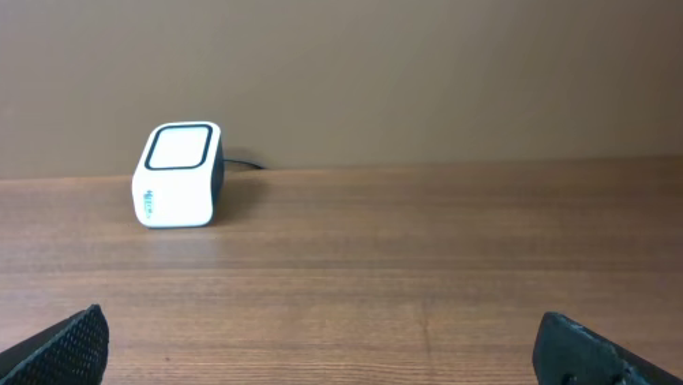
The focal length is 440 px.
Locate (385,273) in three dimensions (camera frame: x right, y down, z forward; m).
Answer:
(0.040, 0.076, 0.422)

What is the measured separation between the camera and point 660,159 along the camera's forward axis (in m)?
0.64

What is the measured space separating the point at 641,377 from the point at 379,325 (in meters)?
0.30

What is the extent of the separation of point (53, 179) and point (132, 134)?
0.475 ft

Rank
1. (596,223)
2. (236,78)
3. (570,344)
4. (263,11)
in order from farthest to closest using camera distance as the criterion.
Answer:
(236,78)
(263,11)
(596,223)
(570,344)

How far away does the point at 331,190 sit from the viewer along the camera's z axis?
22.80 inches

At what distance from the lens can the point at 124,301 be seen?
394 mm

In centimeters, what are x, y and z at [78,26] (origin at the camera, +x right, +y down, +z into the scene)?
(-34.1, -21.4, 54.4)

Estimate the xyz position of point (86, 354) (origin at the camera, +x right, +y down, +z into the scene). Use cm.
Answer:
(-5.1, 3.2, 8.7)

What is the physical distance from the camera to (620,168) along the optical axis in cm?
61.7

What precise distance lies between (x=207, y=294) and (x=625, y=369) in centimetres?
37.3

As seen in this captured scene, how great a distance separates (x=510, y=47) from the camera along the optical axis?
573 millimetres

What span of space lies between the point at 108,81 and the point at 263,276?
0.37 m

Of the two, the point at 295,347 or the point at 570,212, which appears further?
the point at 570,212

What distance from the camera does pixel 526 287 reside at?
1.318 ft

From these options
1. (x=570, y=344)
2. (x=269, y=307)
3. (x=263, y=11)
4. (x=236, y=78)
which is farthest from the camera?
(x=236, y=78)

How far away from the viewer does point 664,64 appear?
589 millimetres

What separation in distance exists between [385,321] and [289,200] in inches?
9.31

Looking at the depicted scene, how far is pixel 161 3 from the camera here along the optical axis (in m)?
0.54

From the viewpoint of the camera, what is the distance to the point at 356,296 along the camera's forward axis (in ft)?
1.30

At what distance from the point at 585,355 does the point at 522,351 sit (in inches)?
11.30

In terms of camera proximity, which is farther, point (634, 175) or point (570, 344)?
point (634, 175)

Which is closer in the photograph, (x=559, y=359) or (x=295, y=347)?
(x=559, y=359)
